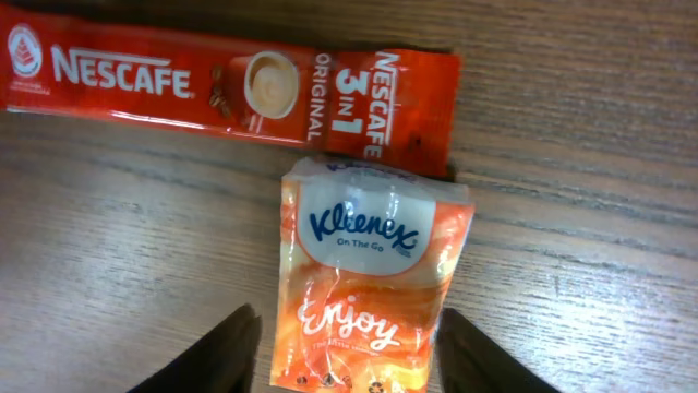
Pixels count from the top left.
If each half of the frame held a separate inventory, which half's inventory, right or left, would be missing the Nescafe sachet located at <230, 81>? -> right
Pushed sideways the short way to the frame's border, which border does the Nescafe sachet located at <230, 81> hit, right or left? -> left
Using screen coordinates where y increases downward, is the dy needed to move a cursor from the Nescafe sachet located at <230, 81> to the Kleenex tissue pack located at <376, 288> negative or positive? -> positive
